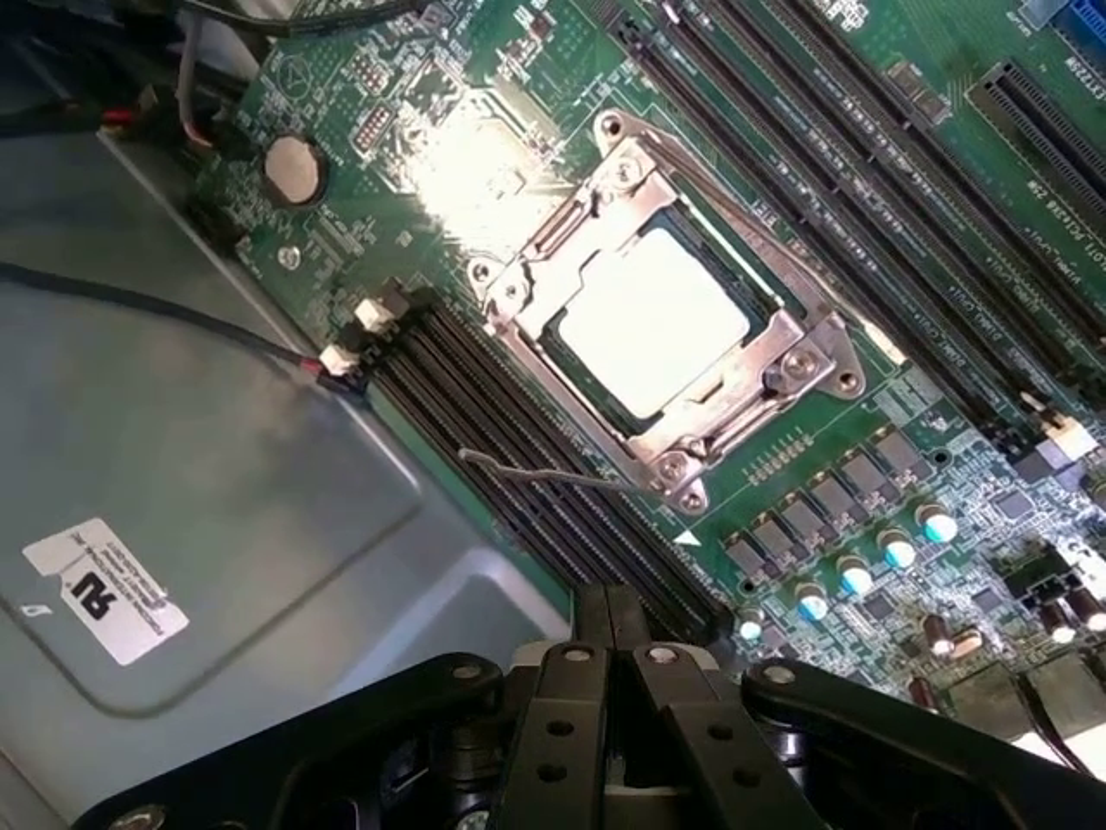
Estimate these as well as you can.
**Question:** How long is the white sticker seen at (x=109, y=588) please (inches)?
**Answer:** My estimate is 1.2 in.

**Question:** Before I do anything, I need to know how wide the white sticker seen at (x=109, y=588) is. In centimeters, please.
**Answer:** Probably around 1.5 cm.

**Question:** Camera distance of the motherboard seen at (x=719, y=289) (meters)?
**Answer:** Its depth is about 0.180 m.

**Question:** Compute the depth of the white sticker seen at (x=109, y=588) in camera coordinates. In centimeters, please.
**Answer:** The white sticker seen at (x=109, y=588) sits about 13.8 cm away.

